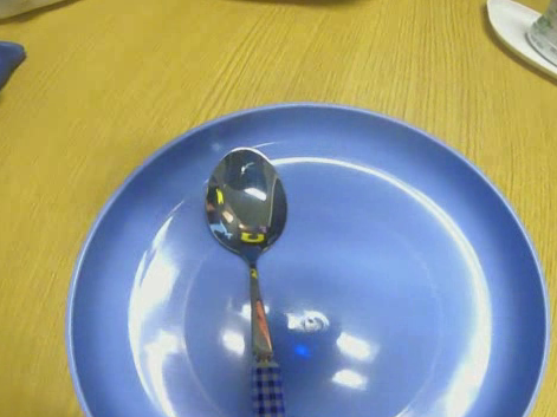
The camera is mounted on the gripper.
1. Which one is more distant from the lens: the blue plate at pixel (446, 234) or pixel (513, 181)?
Options: the blue plate at pixel (446, 234) | pixel (513, 181)
pixel (513, 181)
2. What is the depth value of pixel (248, 392)?
Options: 5.6 inches | 11.6 inches
5.6 inches
3. How far away from the viewer does the spoon at pixel (250, 234) sit?
Options: 6.5 inches | 13.1 inches
6.5 inches
